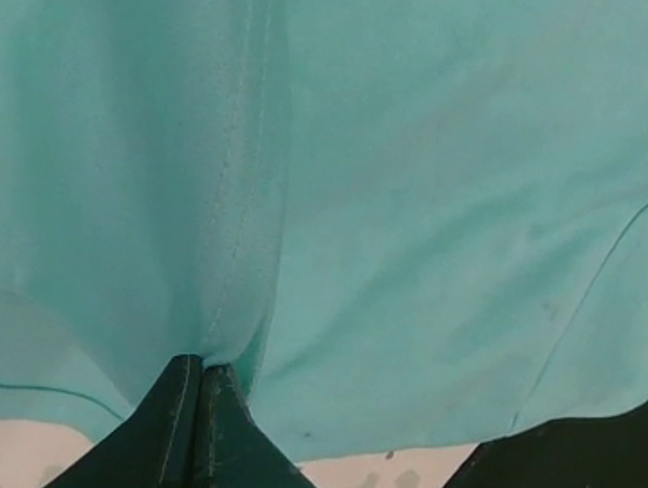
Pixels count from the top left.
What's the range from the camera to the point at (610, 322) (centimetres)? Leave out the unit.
26.5
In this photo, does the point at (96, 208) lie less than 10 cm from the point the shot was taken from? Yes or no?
No.
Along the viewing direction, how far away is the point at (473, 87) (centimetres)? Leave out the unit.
20.9
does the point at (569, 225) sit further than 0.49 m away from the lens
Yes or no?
No.
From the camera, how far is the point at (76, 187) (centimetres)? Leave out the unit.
19.3
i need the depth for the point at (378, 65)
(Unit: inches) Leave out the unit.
7.9
